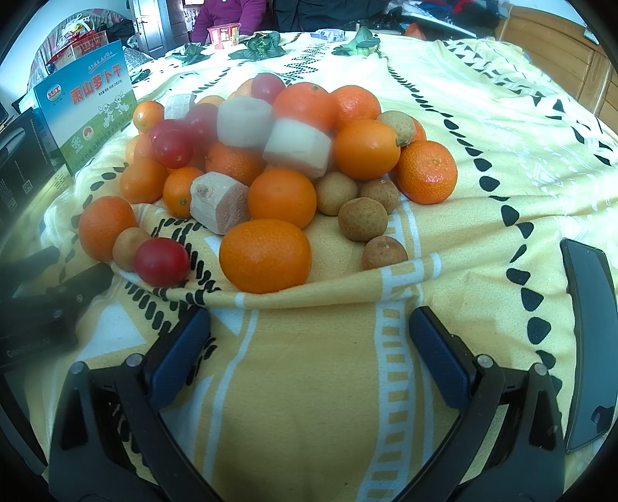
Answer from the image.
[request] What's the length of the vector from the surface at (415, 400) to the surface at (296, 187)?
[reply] Approximately 4.3 inches.
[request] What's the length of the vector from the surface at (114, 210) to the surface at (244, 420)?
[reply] Approximately 5.3 inches.
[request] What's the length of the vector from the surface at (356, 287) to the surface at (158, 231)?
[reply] Approximately 4.6 inches.
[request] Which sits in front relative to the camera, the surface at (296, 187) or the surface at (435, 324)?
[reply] The surface at (435, 324).
